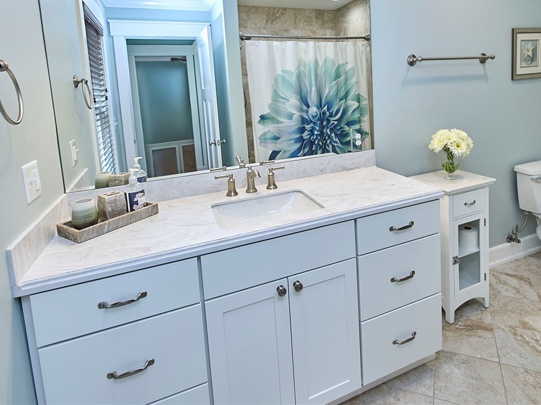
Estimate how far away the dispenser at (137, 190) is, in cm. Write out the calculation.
Edges: (133, 168), (135, 210)
Actual size: about 17.9 cm
Apparent size = sqrt((135 - 133)^2 + (210 - 168)^2) = 42 px
Focal length: about 320 px
Depth = focal length * actual size / apparent size = 320 * 17.9 / 42 = 136.4 cm
